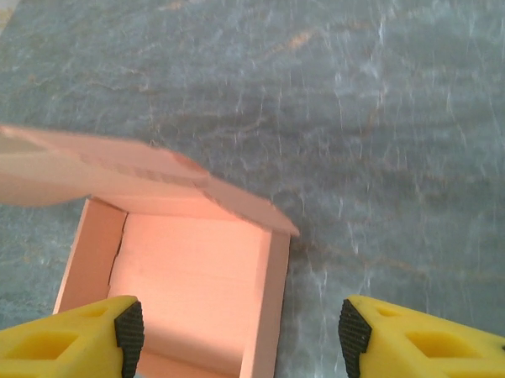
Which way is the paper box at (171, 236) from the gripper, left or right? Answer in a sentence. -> Relative to my fingers, the paper box at (171, 236) is on my left.
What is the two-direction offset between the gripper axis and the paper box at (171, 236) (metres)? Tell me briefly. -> Move the gripper 0.052 m left and 0.072 m down.
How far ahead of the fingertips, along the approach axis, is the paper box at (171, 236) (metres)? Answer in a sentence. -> Along where the gripper points, the separation between its tips and the paper box at (171, 236) is 0.142 m.
